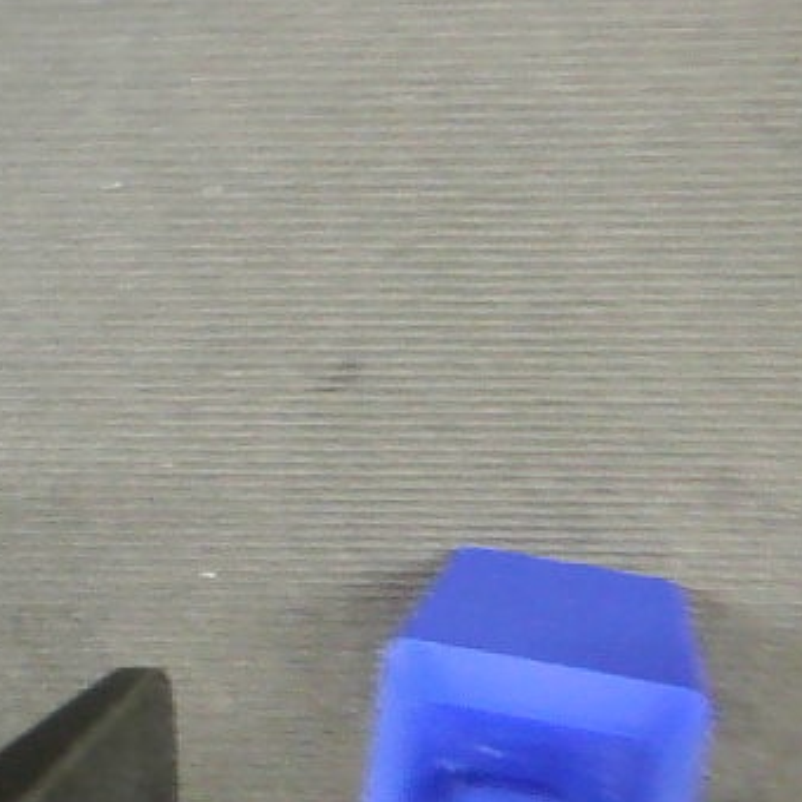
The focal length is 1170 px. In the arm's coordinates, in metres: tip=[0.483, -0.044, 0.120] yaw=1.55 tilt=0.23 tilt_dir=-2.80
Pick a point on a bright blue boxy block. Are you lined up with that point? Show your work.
Bright blue boxy block: at (541, 715)
Spot straight below the gripper: (566, 640)
Gap right in the picture ~ -0.004 m
Gap up in the picture ~ -0.009 m
Picture right, in the arm's axes = (cos(yaw), sin(yaw)) = (cos(1.55), sin(1.55)) = (0.021, 1.000)
Picture up, in the arm's axes = (-sin(yaw), cos(yaw)) = (-1.000, 0.021)
Move = gap right * picture right + gap up * picture up = -0.004 * (0.021, 1.000) + (-0.009) * (-1.000, 0.021) = (0.009, -0.004) m
New position = tip + move = (0.483, -0.044) + (0.009, -0.004) = (0.492, -0.048) m
Length of the move = sqrt(0.009**2 + (-0.004)**2) = 0.010 m
Lined up (within 0.02 m)? 0.010 < 0.02, so yes
